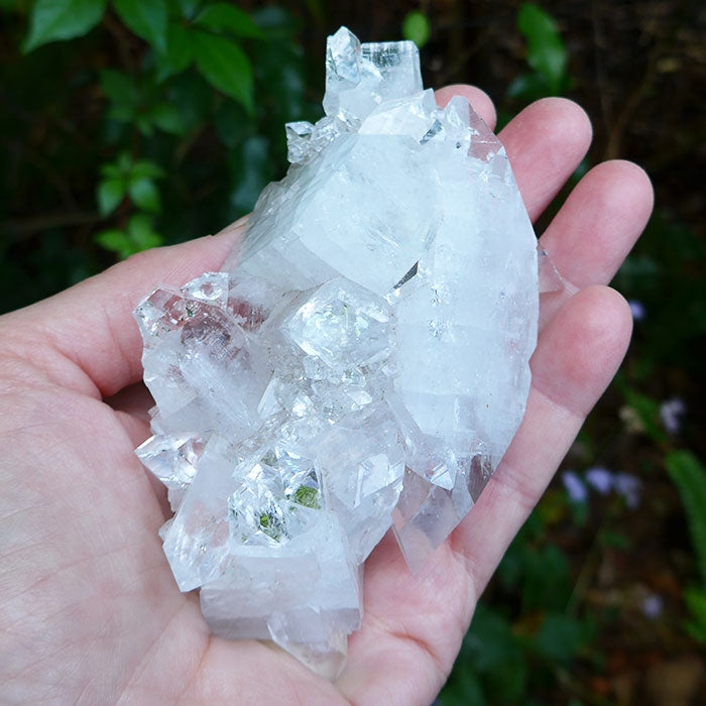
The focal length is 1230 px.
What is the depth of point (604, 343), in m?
0.227
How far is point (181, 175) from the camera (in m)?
0.289
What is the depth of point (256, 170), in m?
0.254
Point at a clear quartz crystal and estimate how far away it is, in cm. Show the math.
Position in the image: (342, 360)
Edges: (246, 637), (418, 52)
Apparent span = sqrt((418 - 246)^2 + (637 - 52)^2) = 610 px
Real span: about 10.8 cm
Depth = focal length * real span / apparent span = 1230 * 10.8 / 610 = 21.8 cm
